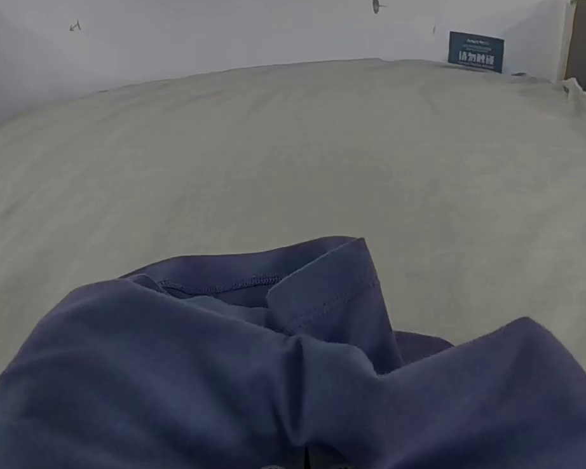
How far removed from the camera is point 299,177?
293 millimetres

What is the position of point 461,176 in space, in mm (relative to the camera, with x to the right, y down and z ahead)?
(140, -53, 284)

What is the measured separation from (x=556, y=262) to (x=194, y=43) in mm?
1145

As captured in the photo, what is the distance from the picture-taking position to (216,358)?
0.12 meters

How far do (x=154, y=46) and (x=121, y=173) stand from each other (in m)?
0.93

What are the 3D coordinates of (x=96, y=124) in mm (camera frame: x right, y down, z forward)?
(-326, -195, 541)

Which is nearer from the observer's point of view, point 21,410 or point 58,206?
point 21,410

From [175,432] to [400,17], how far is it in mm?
1138

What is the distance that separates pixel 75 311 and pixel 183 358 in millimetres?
49

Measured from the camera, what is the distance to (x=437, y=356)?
0.11 meters

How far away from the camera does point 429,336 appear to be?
0.493 ft

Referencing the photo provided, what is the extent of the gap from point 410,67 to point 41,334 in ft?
3.09

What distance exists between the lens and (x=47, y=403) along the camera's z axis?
0.10 m

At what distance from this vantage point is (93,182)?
0.33 meters

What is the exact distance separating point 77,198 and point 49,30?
1.21m

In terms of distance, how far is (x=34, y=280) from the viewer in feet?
0.70

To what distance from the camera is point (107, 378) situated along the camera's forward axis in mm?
111

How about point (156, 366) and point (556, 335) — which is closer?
point (156, 366)

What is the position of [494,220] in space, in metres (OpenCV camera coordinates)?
(0.141, -0.014, 0.231)

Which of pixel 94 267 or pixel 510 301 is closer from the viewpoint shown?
pixel 510 301

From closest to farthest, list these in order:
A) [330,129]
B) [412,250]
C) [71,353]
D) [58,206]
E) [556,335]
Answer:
[71,353]
[556,335]
[412,250]
[58,206]
[330,129]

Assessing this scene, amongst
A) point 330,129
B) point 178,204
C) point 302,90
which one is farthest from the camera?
point 302,90

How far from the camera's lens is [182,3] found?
957 millimetres
